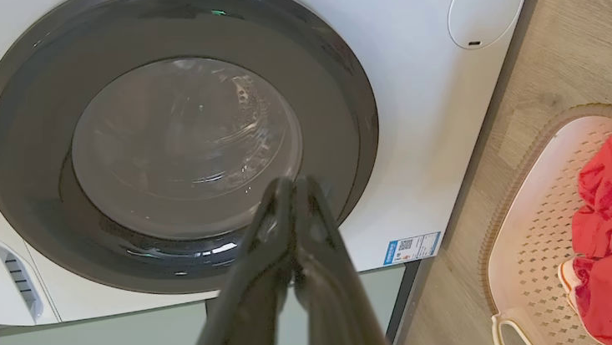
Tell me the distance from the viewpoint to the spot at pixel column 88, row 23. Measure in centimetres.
~38.6 centimetres.
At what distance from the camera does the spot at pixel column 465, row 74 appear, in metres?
~0.587 metres.
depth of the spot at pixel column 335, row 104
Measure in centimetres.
~51.8 centimetres.
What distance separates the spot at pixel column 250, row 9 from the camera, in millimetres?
~410 millimetres.
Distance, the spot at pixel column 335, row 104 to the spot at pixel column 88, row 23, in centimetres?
~29.4 centimetres.
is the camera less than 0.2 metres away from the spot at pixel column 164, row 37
No.
